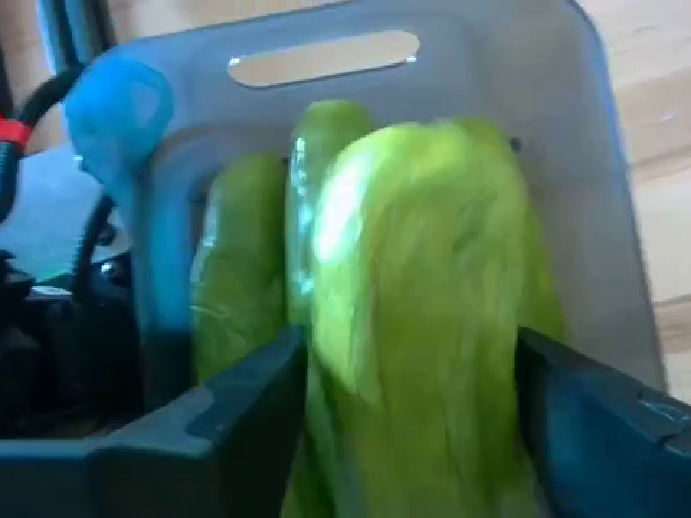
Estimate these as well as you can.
Report the horizontal and vertical correction that brings the gripper in line with the long green cucumber at (418,259). Use centimetres. Count right and down as positive. [0.0, -2.6]
